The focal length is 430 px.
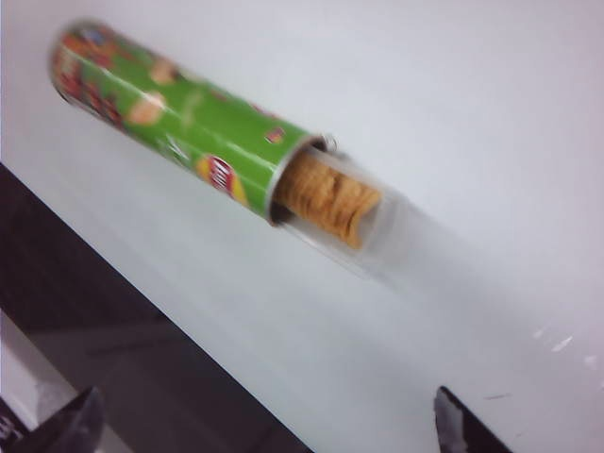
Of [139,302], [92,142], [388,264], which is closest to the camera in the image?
[388,264]

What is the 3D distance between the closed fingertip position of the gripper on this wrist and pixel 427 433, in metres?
0.04

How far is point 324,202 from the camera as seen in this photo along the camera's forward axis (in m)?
0.28

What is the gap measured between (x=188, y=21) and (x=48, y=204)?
217mm

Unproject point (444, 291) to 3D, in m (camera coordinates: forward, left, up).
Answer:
(0.306, -0.097, -0.047)

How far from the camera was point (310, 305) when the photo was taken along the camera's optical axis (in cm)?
33.3

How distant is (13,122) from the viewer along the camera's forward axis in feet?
1.41

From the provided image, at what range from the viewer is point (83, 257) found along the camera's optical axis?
4.160 ft

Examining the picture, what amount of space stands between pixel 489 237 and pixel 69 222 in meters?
0.36

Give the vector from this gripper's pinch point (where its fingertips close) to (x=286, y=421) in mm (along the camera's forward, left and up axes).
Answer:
(237, 7, -114)

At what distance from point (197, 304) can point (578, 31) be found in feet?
1.13

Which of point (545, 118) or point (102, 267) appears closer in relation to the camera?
point (545, 118)

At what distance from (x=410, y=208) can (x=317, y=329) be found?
0.381ft

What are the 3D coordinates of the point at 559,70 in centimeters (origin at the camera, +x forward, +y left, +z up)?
(29.0, -16.9, 10.4)

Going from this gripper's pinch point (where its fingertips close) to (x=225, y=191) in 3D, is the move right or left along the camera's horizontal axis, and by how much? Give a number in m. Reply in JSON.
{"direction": "left", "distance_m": 0.047}

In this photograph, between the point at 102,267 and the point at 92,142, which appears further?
the point at 102,267

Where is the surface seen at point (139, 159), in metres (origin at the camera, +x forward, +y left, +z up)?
(0.384, 0.150, 0.058)

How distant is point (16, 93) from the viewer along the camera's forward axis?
42.9 centimetres

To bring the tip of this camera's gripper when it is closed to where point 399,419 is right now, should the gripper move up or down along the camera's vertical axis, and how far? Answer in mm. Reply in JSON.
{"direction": "down", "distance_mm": 102}

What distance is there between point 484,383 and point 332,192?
0.17m

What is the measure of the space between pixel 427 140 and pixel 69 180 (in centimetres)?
32.4

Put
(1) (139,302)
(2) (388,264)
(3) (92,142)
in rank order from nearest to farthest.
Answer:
(2) (388,264) < (3) (92,142) < (1) (139,302)

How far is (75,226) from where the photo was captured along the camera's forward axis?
1.313ft

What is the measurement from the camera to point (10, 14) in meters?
0.44

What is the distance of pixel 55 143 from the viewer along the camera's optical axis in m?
0.41

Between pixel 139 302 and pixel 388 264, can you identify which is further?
pixel 139 302

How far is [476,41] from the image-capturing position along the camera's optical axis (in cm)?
30.6
